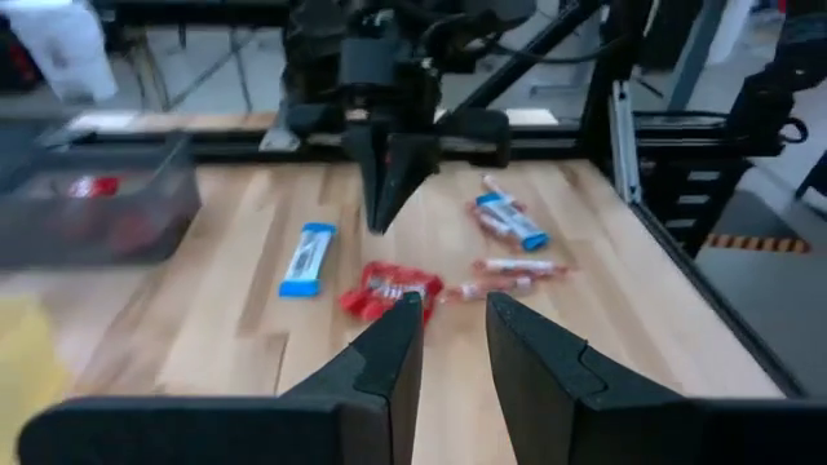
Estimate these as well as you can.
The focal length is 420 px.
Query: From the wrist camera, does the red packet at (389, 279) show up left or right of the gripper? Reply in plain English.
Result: Left, that's it.
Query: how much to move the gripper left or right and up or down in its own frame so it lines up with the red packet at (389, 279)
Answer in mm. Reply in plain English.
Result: You'd move 36 mm to the left and 111 mm down.
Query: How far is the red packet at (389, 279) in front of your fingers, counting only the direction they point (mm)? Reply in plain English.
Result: Roughly 246 mm ahead of the tips.
